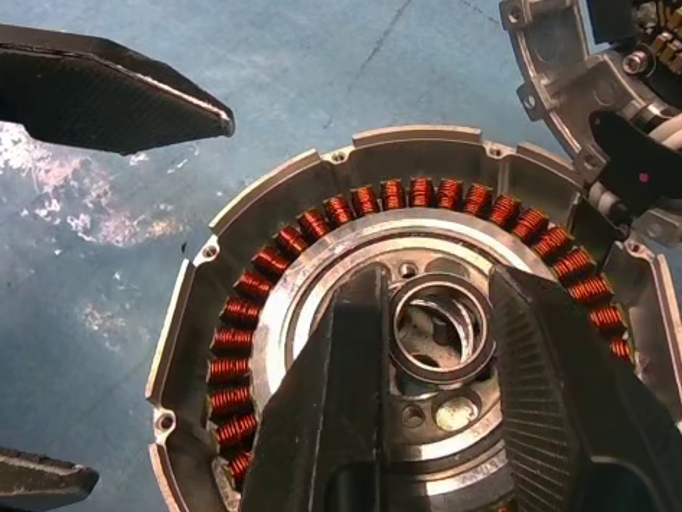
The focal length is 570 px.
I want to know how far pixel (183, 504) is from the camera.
~97 mm
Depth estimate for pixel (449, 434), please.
~100 mm
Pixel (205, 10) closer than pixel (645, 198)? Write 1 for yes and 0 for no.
0
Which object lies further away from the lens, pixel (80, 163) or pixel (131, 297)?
pixel (80, 163)
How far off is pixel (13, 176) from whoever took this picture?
~185 mm
